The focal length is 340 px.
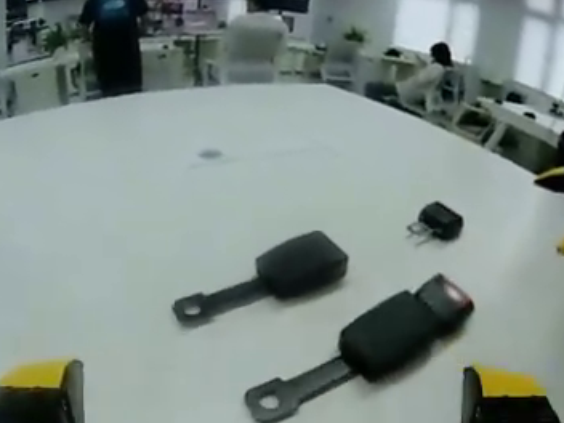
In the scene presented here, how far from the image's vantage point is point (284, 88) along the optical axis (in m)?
1.17

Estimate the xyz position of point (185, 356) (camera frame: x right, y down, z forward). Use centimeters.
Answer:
(-7.0, 10.7, 22.8)

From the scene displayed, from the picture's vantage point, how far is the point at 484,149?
2.636 ft

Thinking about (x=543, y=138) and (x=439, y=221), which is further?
(x=543, y=138)

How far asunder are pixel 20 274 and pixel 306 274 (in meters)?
0.28

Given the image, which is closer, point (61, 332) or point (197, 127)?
point (61, 332)

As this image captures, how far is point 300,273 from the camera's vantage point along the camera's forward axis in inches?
11.36

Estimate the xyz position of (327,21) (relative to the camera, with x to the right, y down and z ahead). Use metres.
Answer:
(0.958, -3.828, 6.086)

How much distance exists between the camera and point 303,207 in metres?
0.43

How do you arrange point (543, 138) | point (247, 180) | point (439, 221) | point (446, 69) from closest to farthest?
point (439, 221)
point (247, 180)
point (543, 138)
point (446, 69)

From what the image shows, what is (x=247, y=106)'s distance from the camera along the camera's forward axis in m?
0.88

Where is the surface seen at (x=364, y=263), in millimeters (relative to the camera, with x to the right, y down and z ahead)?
(86, 54, 346)

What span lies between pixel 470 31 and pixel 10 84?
594.4 centimetres

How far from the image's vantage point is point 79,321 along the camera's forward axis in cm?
23.5

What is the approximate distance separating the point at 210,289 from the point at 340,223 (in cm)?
18.7

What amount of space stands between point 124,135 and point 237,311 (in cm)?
50.4

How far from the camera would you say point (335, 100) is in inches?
42.23

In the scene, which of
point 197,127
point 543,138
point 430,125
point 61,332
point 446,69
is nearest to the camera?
point 61,332

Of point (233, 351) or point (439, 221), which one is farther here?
point (439, 221)

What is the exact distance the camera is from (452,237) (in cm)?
39.5

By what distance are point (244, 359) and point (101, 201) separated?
0.961 ft

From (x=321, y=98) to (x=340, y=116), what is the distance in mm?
224

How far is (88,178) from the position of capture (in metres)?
0.45
